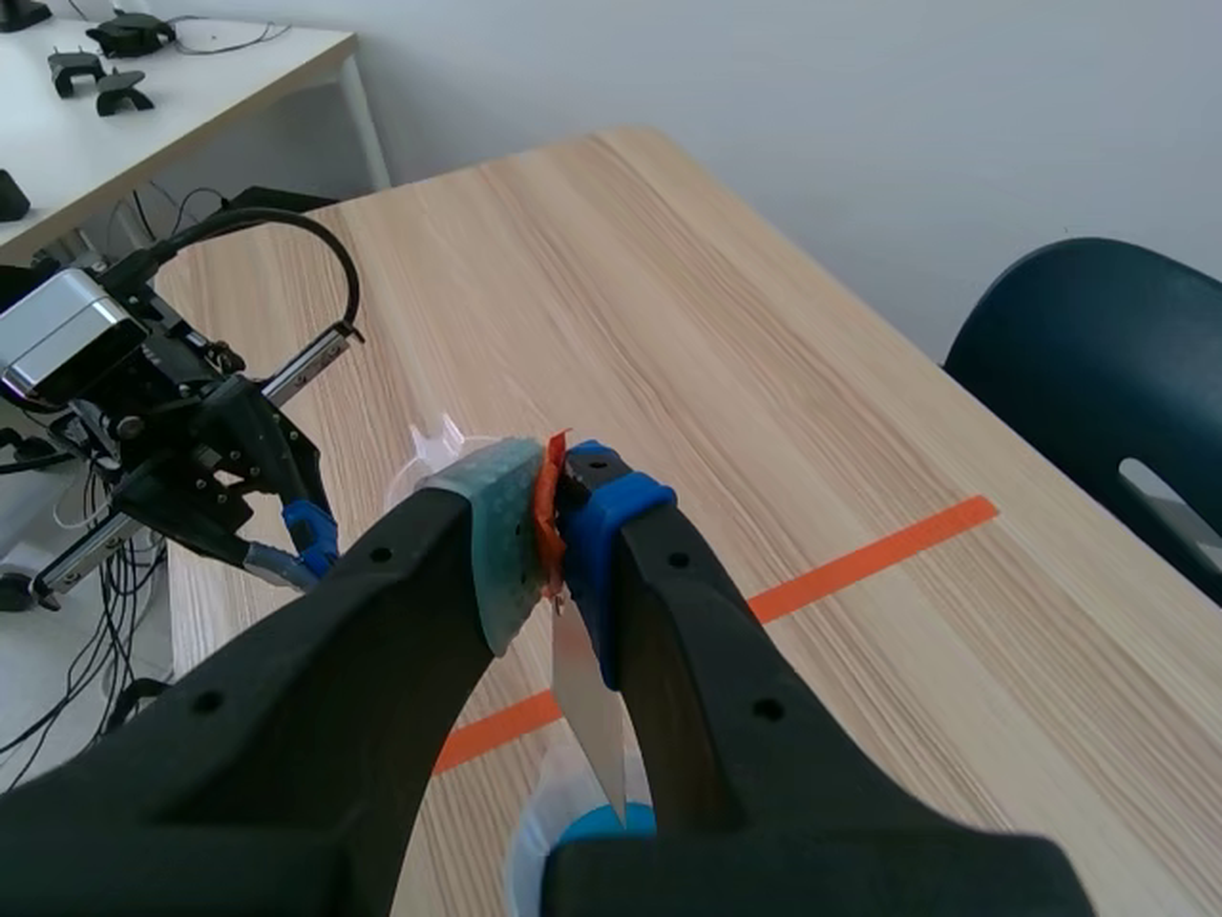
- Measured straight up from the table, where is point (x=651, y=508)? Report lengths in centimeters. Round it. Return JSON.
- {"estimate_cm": 34}
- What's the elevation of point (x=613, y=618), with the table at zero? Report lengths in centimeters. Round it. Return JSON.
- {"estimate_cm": 33}
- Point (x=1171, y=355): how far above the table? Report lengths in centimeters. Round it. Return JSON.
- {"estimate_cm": 3}
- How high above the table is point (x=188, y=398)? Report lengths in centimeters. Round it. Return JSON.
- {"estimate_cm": 22}
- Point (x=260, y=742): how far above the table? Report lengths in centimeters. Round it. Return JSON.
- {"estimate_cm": 36}
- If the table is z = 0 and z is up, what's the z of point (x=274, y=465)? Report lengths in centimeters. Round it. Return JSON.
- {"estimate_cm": 20}
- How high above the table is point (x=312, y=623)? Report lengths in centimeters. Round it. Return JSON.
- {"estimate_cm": 36}
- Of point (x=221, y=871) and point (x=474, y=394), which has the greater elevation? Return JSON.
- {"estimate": "point (x=221, y=871)"}
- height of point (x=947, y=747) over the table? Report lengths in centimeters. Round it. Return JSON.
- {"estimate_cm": 0}
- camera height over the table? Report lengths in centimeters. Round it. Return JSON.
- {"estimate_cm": 42}
